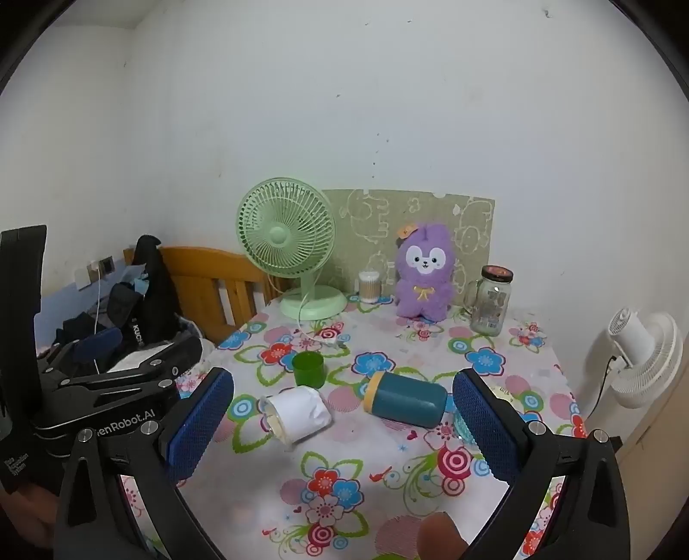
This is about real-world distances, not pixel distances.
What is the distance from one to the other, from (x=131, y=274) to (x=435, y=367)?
3.926ft

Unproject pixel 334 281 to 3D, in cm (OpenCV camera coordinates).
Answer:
(-2.3, -3.8, 76.3)

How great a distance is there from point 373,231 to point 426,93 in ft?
1.296

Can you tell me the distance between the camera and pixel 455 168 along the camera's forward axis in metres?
0.539

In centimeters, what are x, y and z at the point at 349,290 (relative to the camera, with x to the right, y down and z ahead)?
(1.9, -1.3, 75.7)

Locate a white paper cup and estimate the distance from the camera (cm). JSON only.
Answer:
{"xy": [297, 414], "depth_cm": 29.6}

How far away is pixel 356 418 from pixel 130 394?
32.3cm

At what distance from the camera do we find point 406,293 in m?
0.598

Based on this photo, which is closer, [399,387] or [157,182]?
[399,387]

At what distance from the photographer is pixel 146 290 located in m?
0.782

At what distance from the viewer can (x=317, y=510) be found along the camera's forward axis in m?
0.224

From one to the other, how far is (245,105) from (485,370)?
92.3 cm

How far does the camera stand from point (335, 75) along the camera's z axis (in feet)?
1.693

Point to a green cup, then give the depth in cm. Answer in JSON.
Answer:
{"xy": [308, 368], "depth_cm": 42.8}

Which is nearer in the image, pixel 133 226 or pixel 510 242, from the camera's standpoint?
pixel 510 242

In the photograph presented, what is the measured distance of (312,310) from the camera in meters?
0.634

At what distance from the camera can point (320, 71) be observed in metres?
0.520

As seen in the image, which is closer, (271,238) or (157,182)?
(271,238)

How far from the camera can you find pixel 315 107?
0.569m
